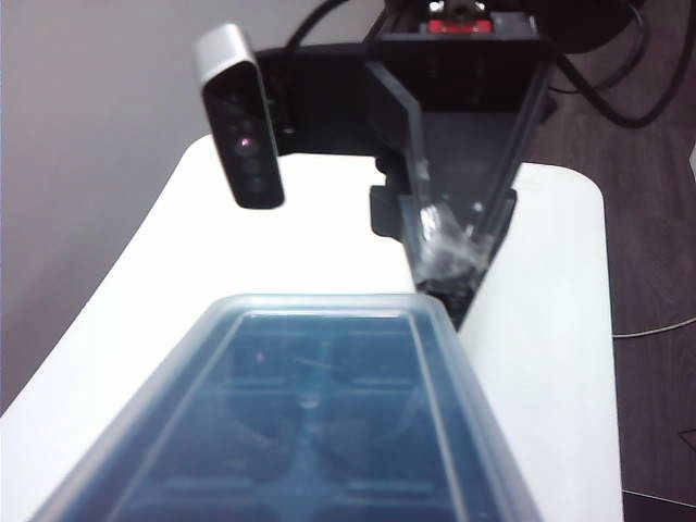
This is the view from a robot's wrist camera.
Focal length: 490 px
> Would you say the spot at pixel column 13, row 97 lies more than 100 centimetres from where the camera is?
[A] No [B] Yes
A
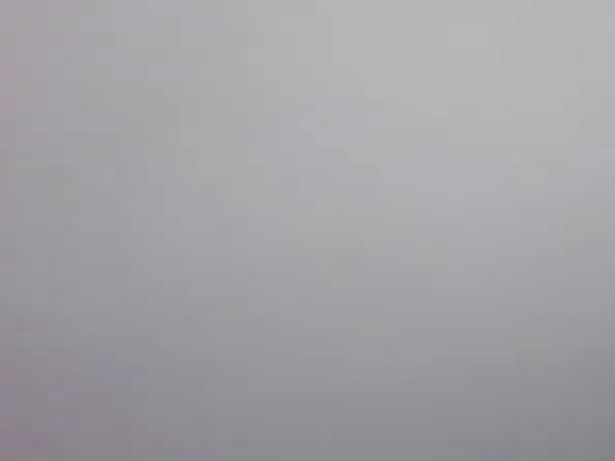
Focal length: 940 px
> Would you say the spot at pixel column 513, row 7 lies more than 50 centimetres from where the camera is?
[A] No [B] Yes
B
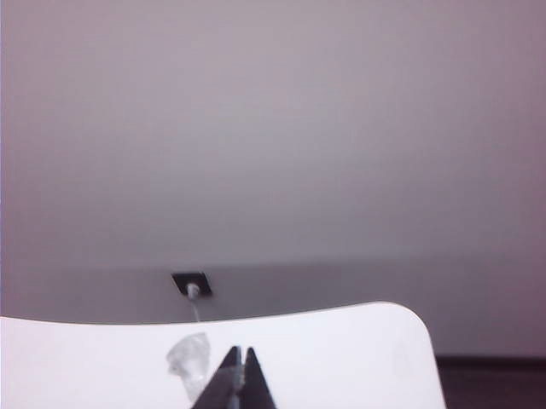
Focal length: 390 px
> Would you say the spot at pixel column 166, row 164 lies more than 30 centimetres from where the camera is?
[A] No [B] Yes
B
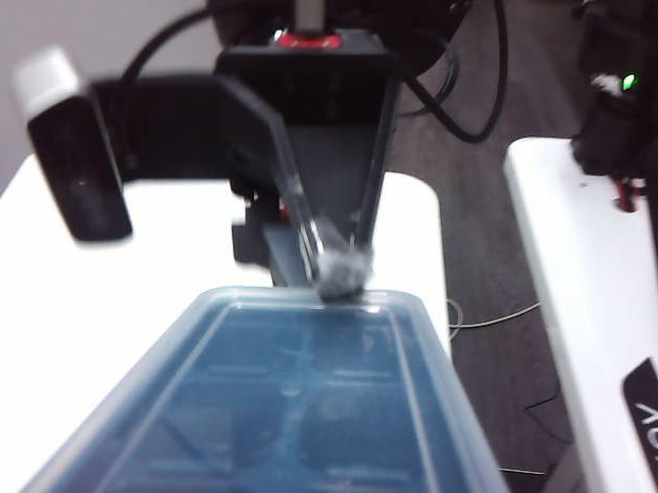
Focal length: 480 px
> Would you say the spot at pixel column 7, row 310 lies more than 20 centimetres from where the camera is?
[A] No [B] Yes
B
